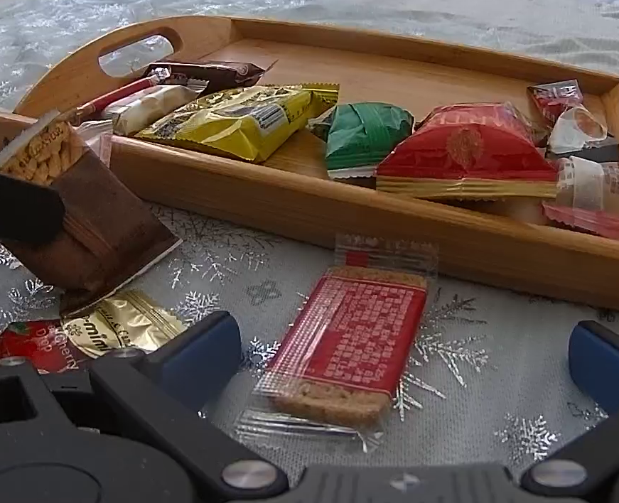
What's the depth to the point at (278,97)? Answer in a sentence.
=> The image puts the point at (278,97) at a depth of 0.256 meters.
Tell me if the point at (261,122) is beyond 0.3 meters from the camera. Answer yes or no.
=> no
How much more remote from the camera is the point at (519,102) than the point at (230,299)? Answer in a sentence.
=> With the point at (230,299) set to zero depth, the point at (519,102) sits at 0.141 meters.
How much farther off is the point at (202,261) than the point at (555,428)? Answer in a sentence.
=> Along the viewing axis, the point at (202,261) lies beyond the point at (555,428) by 0.066 meters.
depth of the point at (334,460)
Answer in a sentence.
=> The point at (334,460) lies at roughly 0.123 meters from the camera.
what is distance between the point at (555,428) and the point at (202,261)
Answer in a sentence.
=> The distance from the point at (555,428) to the point at (202,261) is 0.129 meters.
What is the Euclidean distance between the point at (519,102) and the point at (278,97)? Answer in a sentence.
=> Between the point at (519,102) and the point at (278,97), the distance is 0.164 meters.
